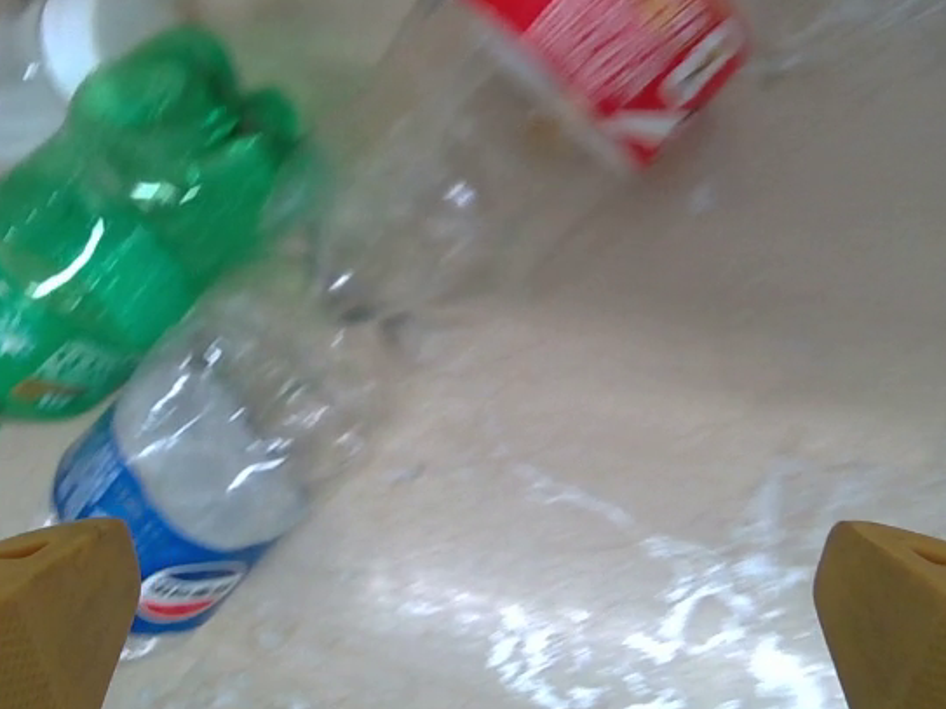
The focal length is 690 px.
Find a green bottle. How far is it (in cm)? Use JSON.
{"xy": [86, 253], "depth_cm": 16.4}
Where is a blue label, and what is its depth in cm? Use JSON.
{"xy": [190, 579], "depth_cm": 17.5}
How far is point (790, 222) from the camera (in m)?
0.17
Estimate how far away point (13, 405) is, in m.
0.18
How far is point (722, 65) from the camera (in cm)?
13.1
